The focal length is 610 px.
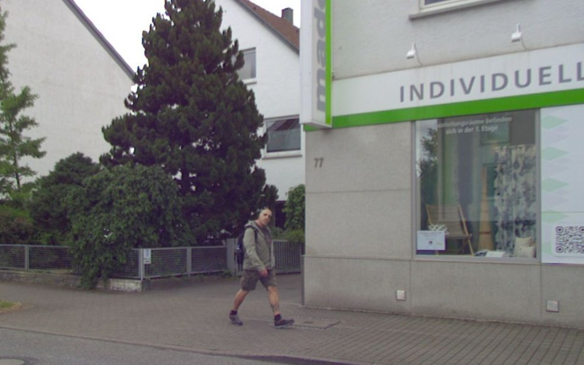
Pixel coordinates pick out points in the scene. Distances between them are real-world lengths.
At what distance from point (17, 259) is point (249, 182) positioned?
7919 millimetres

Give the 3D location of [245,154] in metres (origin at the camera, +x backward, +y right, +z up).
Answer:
(-16.03, -1.25, 0.71)

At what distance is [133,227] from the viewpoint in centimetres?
1329

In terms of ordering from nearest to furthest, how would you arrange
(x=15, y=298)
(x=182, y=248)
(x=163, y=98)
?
1. (x=15, y=298)
2. (x=163, y=98)
3. (x=182, y=248)

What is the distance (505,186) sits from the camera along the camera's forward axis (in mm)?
10809

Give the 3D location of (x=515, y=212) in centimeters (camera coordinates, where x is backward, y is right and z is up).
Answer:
(-1076, 352, -49)

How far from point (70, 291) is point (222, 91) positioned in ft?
20.5

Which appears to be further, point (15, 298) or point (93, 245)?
point (93, 245)

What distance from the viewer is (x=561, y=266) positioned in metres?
9.31

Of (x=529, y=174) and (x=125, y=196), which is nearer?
(x=529, y=174)

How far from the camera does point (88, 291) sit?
13293mm

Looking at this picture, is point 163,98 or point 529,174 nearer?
point 529,174

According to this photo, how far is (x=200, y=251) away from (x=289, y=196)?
6.56 meters

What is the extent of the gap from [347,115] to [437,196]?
214cm

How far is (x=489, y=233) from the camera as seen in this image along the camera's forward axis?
10641 mm

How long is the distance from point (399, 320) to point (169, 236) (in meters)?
6.75

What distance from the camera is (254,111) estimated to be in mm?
16851

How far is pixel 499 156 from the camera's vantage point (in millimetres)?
10908

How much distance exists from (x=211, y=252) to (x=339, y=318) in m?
7.77

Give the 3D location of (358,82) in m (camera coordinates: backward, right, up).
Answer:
(-10.79, 1.06, 1.62)

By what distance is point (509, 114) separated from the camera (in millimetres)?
10900

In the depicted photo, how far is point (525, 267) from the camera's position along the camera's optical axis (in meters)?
9.48

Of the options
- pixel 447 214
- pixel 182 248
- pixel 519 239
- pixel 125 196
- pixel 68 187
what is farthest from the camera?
pixel 182 248
